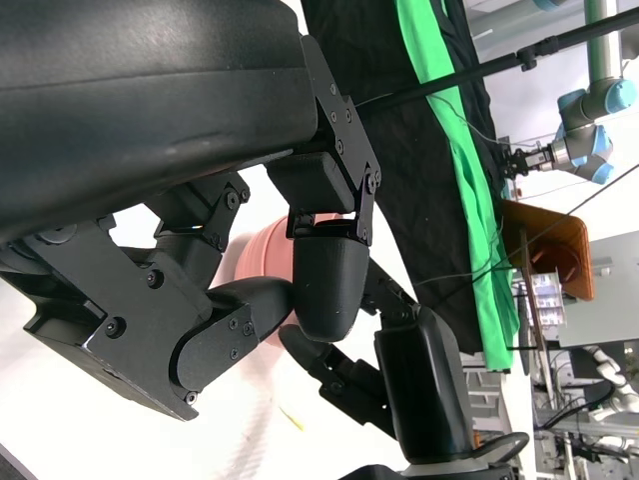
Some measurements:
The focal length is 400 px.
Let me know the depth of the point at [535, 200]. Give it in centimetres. roughly 174.7 centimetres
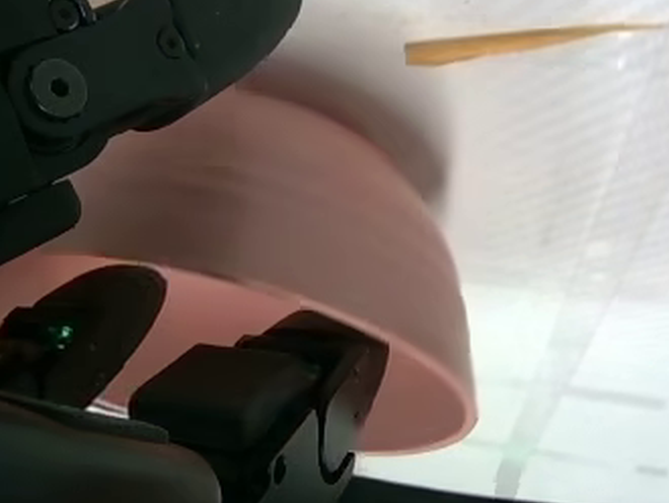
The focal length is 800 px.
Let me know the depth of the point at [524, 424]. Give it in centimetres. roughly 35.7 centimetres
